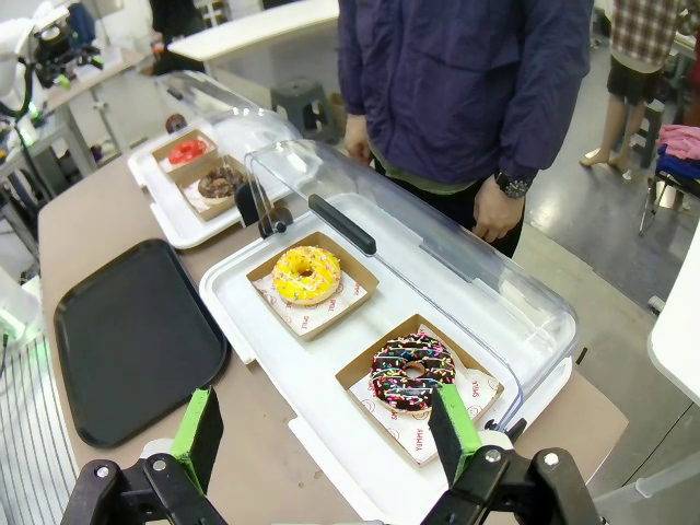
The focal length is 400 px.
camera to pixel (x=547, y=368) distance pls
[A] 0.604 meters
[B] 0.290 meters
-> [B] 0.290 meters
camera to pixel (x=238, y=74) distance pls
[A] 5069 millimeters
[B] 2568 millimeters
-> [B] 2568 millimeters
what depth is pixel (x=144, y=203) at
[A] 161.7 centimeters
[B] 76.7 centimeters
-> [B] 76.7 centimeters
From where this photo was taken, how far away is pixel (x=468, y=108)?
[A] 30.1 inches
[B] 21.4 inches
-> [B] 21.4 inches
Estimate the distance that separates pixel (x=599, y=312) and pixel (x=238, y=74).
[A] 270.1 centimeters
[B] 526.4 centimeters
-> [A] 270.1 centimeters
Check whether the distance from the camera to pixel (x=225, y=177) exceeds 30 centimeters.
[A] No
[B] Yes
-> [B] Yes
